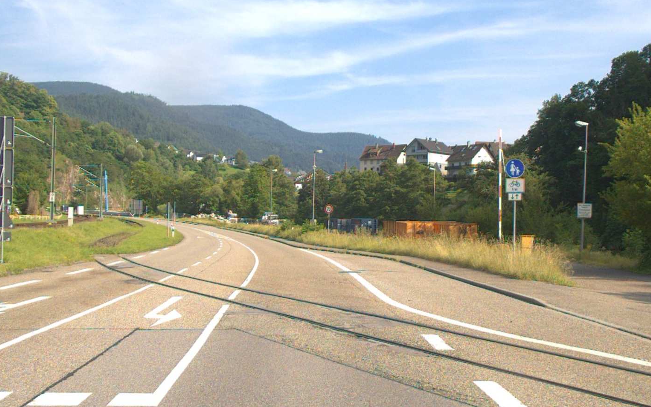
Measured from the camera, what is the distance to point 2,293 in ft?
53.7

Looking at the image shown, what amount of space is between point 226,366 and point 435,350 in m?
2.74

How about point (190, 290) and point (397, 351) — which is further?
point (190, 290)

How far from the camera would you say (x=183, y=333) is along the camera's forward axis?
10217mm

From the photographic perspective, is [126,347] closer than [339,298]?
Yes

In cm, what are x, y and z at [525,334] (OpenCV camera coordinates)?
(285, 178, 1068)

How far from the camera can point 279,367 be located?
7923mm

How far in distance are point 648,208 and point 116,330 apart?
26414 mm

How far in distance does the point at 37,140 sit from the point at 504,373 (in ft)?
169

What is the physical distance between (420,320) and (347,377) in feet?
16.2

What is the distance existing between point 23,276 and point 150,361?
53.2 ft

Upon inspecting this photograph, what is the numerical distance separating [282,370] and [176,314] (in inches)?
202

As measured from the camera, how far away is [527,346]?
31.4ft

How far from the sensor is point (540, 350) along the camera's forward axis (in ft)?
30.7

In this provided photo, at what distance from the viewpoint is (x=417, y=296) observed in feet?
54.1

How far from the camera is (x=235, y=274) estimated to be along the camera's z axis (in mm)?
23297

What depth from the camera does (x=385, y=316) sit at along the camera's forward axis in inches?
487

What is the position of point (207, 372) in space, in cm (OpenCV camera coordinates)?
(-120, 164, 754)

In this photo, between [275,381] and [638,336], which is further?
[638,336]

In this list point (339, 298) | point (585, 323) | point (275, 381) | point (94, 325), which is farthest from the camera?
point (339, 298)

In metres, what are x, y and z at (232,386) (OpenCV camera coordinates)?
(-0.85, 1.59, 6.81)

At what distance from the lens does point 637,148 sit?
3178 centimetres

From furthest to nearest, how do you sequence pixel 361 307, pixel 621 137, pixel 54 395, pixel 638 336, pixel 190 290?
pixel 621 137
pixel 190 290
pixel 361 307
pixel 638 336
pixel 54 395
